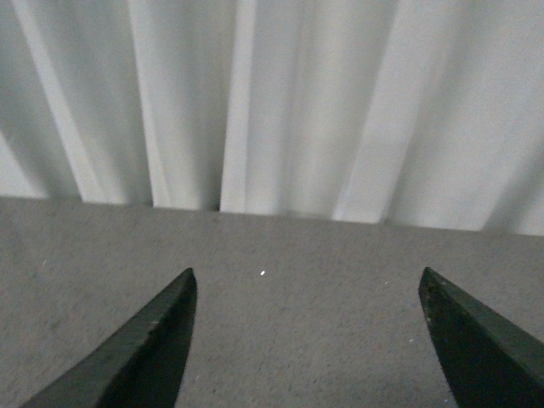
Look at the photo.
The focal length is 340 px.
How far from the camera would you say the point at [266, 110] is? Answer in a sentence. Answer: Relative to the camera, the point at [266, 110] sits at a depth of 48.2 cm.
Give me the depth of the point at [277, 42]. Answer in a sentence. Answer: The point at [277, 42] is at a depth of 42.5 cm.
Check whether the distance from the camera to the point at [388, 149] is below 40 cm. Write 1 for yes and 0 for no. Answer: 0
